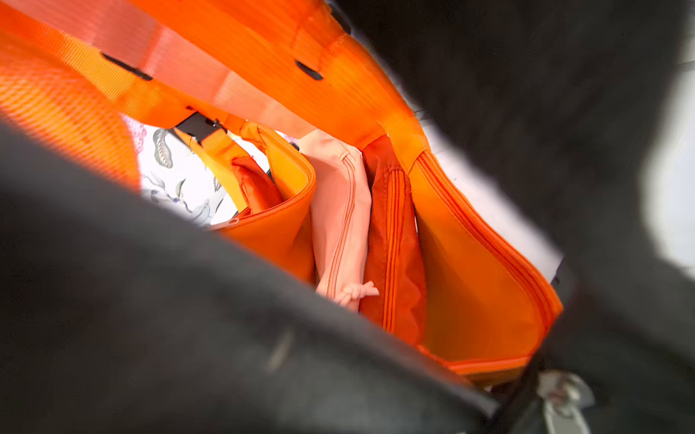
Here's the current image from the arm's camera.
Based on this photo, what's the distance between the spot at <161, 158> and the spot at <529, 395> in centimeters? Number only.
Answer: 86.0
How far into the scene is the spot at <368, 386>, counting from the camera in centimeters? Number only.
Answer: 6.4
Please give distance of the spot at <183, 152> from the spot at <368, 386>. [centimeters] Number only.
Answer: 85.3
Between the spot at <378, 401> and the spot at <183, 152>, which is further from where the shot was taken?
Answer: spot at <183, 152>
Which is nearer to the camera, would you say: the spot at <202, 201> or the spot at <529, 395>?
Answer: spot at <529, 395>
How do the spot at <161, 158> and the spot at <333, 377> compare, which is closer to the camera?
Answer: spot at <333, 377>
